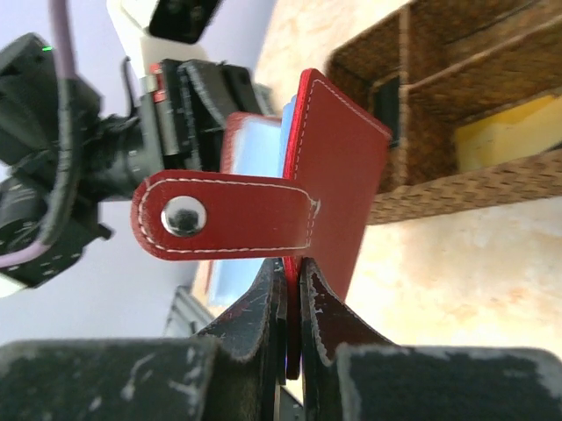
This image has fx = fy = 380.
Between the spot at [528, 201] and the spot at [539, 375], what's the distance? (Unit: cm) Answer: 32.5
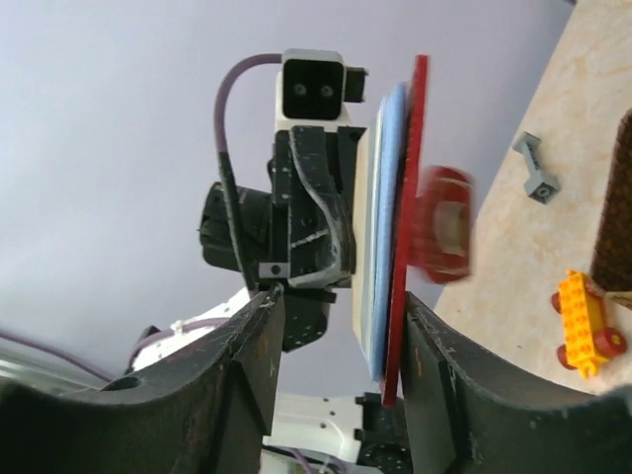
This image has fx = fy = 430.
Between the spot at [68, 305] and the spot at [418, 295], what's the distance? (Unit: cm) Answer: 64.6
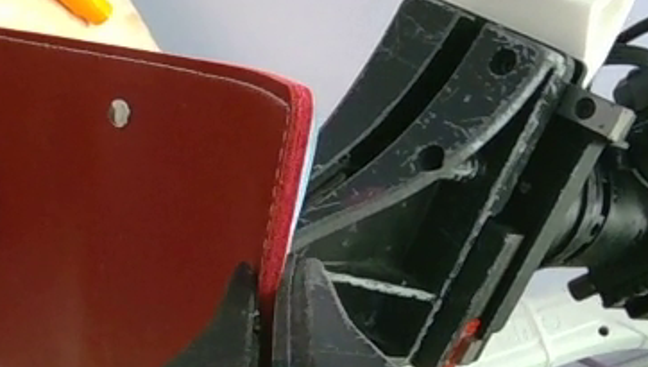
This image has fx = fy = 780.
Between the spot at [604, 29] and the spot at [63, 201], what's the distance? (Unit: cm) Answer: 16.0
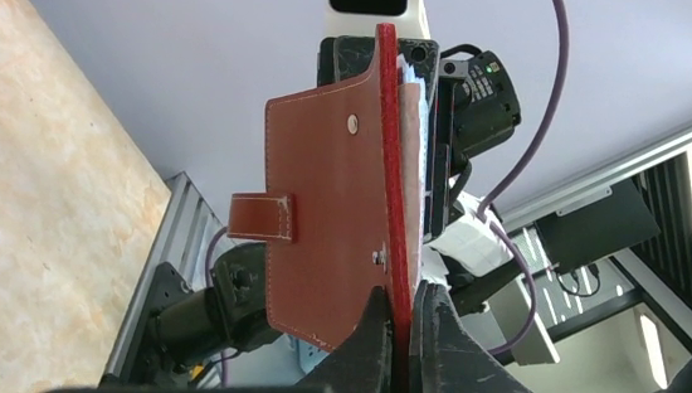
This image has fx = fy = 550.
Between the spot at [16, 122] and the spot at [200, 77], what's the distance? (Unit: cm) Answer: 26.6
